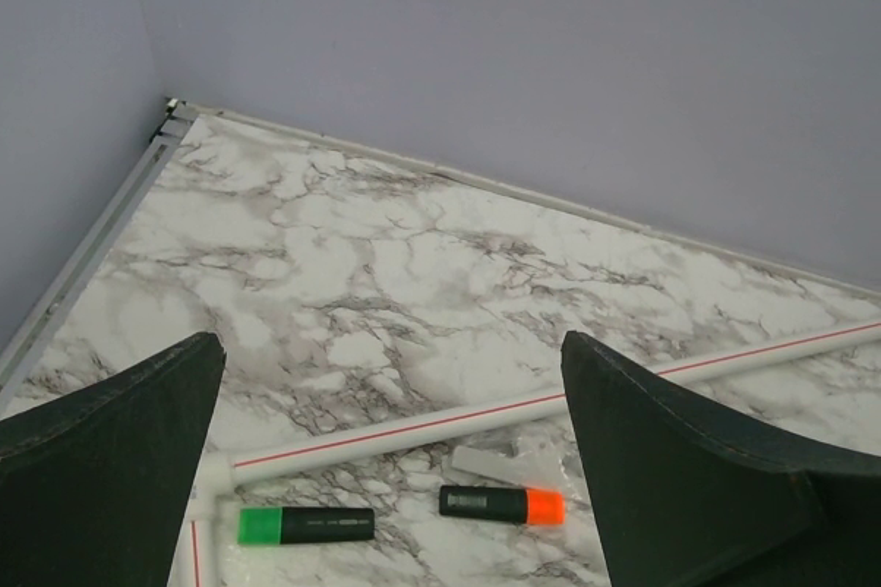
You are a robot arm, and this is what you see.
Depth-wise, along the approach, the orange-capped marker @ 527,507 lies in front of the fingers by 2.9 inches.
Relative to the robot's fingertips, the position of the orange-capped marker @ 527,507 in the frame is lower.
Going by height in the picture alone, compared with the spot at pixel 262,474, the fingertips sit higher.
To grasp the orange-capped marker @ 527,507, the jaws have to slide right.
